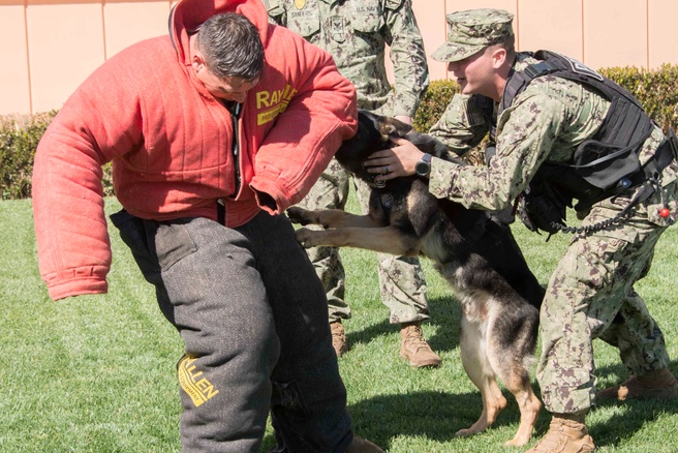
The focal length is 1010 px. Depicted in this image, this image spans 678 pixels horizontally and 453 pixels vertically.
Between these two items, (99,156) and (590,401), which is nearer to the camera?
(99,156)

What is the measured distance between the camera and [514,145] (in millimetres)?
4215

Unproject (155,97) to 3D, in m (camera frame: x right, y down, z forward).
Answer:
(-0.66, -0.46, 3.65)

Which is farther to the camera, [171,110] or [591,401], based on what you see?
[591,401]

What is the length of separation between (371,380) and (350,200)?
11.9 feet

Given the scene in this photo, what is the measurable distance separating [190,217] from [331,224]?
1.09 meters

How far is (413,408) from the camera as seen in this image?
5258 mm

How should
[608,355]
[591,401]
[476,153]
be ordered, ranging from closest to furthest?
[591,401], [608,355], [476,153]

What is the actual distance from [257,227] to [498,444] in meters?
1.56

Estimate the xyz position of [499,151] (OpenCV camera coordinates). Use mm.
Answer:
(679, -316, 4253)

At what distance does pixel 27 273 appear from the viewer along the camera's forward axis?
7.91m

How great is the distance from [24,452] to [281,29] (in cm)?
226

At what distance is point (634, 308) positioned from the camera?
16.2 ft

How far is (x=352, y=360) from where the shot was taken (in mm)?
6000

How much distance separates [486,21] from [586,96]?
542 millimetres

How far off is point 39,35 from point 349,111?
8634 mm

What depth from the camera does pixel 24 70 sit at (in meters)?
12.0

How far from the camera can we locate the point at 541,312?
4459 mm

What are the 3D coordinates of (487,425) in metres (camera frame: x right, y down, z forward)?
(0.71, 0.96, 4.89)

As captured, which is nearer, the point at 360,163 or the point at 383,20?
the point at 360,163

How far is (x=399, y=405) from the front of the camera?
5268 millimetres

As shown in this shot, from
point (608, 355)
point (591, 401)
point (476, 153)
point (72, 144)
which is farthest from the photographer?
point (476, 153)

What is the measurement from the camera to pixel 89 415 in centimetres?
514
